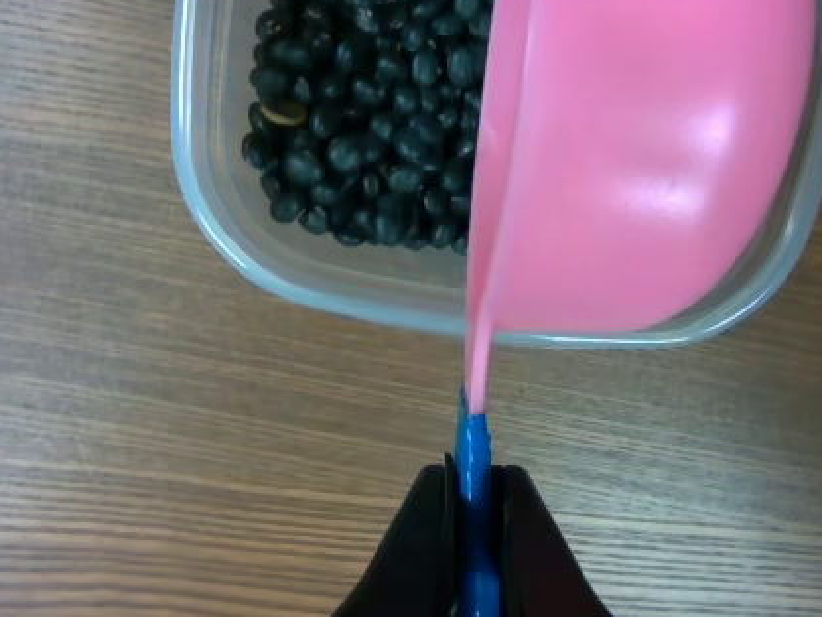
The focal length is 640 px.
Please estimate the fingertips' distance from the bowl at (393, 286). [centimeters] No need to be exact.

8

